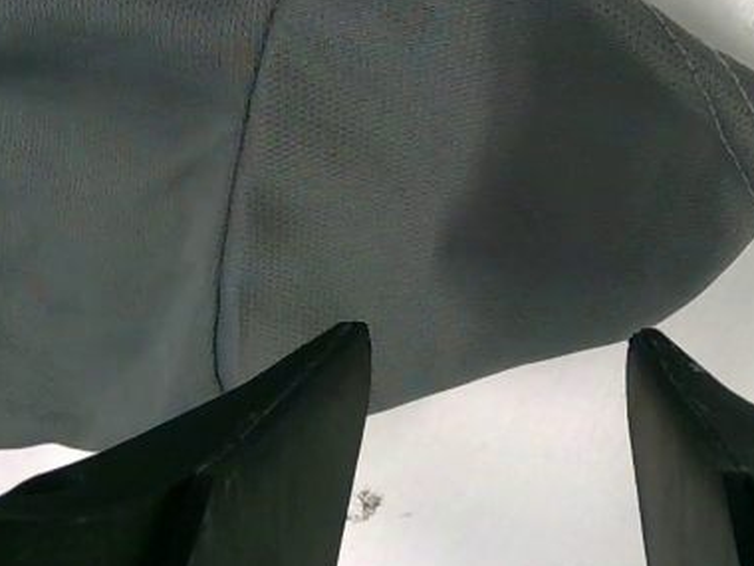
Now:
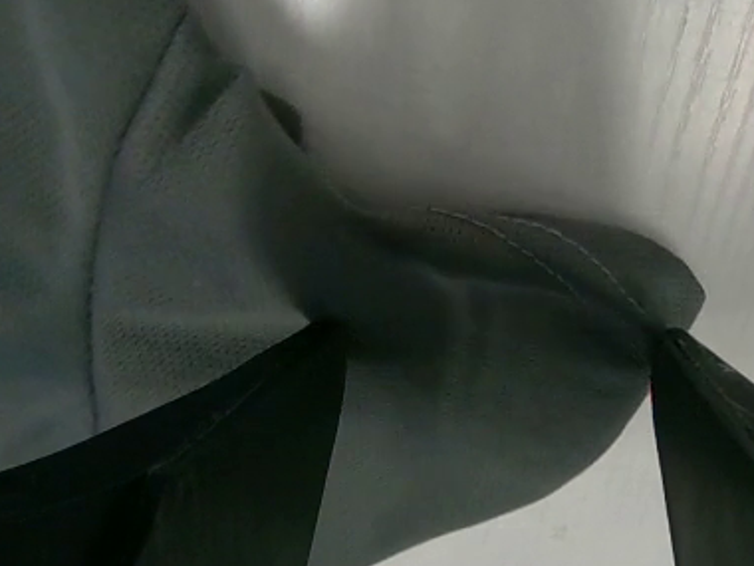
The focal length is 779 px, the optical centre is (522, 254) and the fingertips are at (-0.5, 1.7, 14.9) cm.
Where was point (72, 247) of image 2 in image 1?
out of view
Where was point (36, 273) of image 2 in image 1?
out of view
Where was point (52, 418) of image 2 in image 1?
[199, 155]
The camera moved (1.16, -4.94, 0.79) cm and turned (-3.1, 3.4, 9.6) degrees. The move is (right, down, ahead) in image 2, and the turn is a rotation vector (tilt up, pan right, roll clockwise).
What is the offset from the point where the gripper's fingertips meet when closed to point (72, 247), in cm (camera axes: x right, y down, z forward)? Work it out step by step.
In image 1: out of view, so can't triangulate
Depth by eye ≈ 13.2 cm
Right of the camera = (x - centre x) × depth / focal length = (72 - 522) × 13.2 / 779 = -7.6 cm
Down from the camera = (y - centre y) × depth / focal length = (247 - 254) × 13.2 / 779 = -0.1 cm
From the fingertips = (right, down, depth) - fingertips = (-7.6, -0.1, 13.2) - (-0.5, 1.7, 14.9) = (-7.1, -1.8, -1.7) cm
Is that point where the fingertips would close? no
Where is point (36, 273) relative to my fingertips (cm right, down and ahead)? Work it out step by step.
In image 1: out of view, so can't triangulate
Depth by eye ≈ 13.5 cm
Right of the camera = (x - centre x) × depth / focal length = (36 - 522) × 13.5 / 779 = -8.4 cm
Down from the camera = (y - centre y) × depth / focal length = (273 - 254) × 13.5 / 779 = 0.3 cm
From the fingertips = (right, down, depth) - fingertips = (-8.4, 0.3, 13.5) - (-0.5, 1.7, 14.9) = (-7.9, -1.4, -1.4) cm
Is that point where the fingertips would close? no
